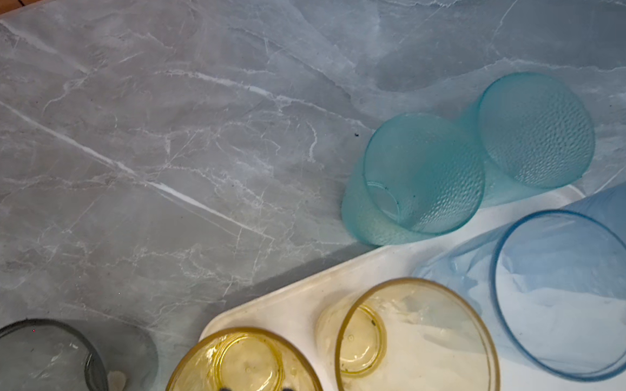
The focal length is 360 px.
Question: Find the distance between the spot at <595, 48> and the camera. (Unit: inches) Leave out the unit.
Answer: 17.5

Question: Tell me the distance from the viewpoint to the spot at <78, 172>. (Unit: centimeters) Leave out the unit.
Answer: 32.7

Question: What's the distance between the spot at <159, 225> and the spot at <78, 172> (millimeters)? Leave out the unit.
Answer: 97

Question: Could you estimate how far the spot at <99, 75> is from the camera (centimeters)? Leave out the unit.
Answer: 35.5

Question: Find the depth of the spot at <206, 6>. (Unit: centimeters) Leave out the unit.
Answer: 39.3

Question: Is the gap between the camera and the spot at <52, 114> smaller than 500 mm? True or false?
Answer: true

